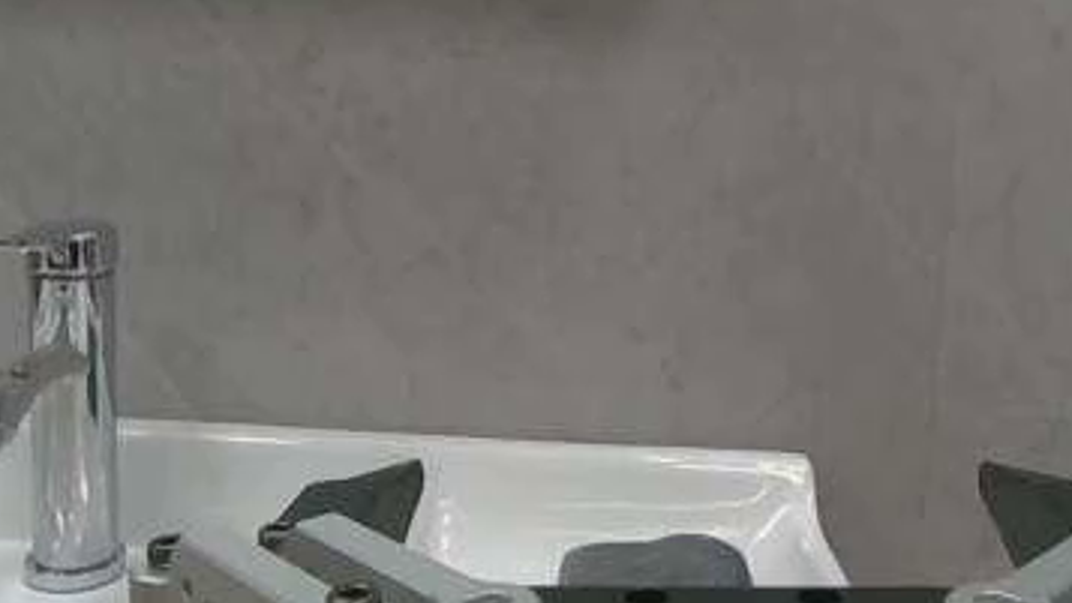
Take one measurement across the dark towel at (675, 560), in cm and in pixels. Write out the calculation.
True span ≈ 9.4 cm
Edges: (563, 560), (743, 560)
Apparent span = 743 − 563 = 180 px
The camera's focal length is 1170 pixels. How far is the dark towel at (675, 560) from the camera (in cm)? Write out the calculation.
Depth = focal length × true span ÷ apparent span = 1170 × 9.4 ÷ 180 = 61.1 cm
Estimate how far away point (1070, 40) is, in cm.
70.2
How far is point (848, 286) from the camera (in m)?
0.707
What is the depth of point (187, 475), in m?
0.663
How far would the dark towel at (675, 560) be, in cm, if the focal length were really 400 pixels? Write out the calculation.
Depth = focal length × true span ÷ apparent span = 400 × 9.4 ÷ 180 = 20.9 cm
